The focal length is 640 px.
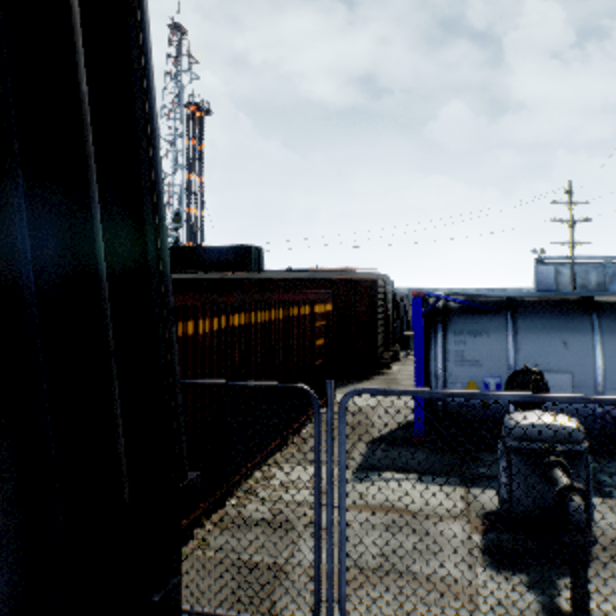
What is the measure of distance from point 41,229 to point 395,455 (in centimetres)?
1033

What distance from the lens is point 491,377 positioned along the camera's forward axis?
12.7m

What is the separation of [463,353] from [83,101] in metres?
11.0

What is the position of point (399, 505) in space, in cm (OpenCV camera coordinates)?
(124, 270, 933)

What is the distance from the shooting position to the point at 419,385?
12964 millimetres

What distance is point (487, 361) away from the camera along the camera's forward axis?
1273cm

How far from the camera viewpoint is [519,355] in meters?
12.6

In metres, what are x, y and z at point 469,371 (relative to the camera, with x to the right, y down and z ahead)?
(3.08, 1.14, 12.79)

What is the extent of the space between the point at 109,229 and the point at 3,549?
135 cm

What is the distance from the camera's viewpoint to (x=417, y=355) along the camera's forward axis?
1296cm

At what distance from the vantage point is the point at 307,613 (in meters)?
6.22

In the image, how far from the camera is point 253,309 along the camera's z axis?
1047cm

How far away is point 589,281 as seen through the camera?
57383 mm

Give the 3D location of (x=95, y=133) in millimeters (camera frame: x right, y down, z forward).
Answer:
(-953, -790, 2736)

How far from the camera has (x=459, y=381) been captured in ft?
42.1
